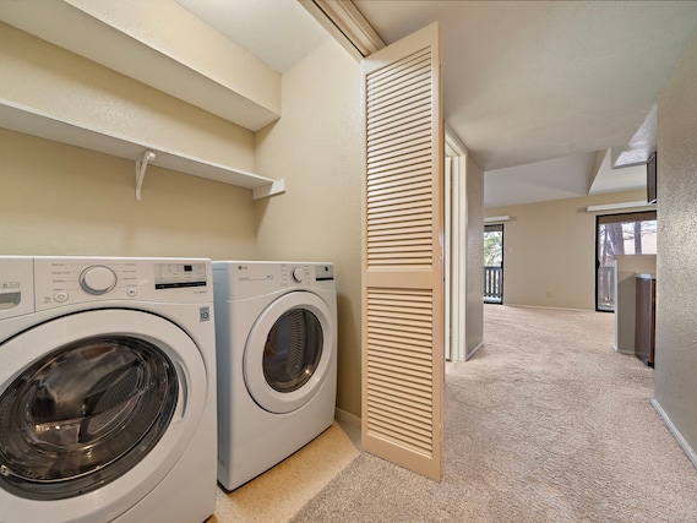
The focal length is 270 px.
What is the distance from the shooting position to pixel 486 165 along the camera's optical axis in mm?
2982

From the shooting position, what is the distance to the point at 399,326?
4.03 feet

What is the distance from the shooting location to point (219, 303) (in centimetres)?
106

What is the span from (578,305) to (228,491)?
631 cm

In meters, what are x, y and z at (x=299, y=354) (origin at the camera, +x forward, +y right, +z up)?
(1.38, -0.26, -0.47)

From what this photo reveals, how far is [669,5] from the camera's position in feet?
3.77

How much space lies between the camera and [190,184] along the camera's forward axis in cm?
170

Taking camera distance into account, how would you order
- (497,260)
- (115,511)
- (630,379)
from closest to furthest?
(115,511) → (630,379) → (497,260)

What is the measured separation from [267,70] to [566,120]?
2.10m

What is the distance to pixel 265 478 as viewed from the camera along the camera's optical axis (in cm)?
114

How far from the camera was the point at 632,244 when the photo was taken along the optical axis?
520 cm

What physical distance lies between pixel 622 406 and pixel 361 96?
93.7 inches

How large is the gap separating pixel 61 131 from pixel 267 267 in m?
1.11

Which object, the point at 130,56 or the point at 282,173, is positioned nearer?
the point at 130,56

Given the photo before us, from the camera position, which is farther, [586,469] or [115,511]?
[586,469]

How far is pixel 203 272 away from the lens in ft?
2.97

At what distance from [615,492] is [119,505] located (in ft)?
5.66

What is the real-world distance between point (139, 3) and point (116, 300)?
58.0 inches

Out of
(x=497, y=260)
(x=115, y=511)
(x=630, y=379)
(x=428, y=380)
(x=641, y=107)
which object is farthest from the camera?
(x=497, y=260)

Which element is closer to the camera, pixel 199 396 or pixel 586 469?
pixel 199 396

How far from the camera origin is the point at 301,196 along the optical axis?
175cm

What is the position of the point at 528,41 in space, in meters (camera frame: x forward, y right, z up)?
(1.28, 0.79, 0.98)

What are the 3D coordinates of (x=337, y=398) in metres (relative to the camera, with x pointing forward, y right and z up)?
(1.60, -0.08, -0.80)
